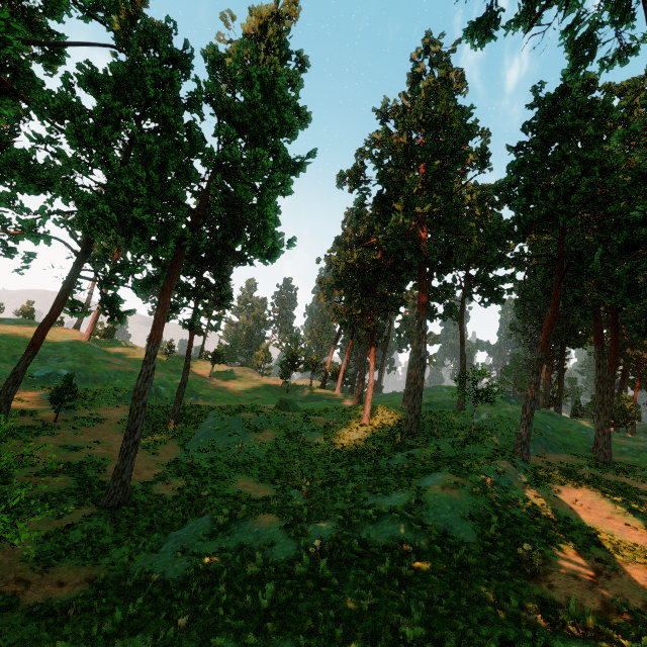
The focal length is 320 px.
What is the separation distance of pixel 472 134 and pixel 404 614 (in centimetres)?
3237

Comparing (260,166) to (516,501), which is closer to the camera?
(516,501)

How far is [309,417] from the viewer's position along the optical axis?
31031 millimetres

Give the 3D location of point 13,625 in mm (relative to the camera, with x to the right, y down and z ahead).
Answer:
(-7924, 7718, 8273)

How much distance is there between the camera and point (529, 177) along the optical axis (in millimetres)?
23422

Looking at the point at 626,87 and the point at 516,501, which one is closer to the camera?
the point at 516,501

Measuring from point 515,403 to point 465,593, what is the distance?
154 ft

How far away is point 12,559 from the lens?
10859 mm

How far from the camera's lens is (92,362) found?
37625 mm

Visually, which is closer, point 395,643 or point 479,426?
point 395,643

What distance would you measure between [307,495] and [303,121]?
72.0 feet

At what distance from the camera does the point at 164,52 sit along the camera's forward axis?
50.9 ft

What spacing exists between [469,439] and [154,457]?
21.3 meters

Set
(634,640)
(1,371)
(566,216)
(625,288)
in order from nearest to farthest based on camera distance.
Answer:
1. (634,640)
2. (625,288)
3. (566,216)
4. (1,371)

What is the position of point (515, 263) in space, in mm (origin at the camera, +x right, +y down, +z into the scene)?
(15915, -4997, 26875)

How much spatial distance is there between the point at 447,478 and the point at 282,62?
27.5m

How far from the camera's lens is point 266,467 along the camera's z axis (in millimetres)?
20312

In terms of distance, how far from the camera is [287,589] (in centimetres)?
848

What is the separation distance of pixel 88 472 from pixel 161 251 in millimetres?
12985

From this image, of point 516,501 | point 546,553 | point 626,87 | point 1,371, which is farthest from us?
point 626,87

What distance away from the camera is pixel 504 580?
28.2ft

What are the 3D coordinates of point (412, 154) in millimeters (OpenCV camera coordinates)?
(8297, -15703, 30000)

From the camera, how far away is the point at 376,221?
37094mm
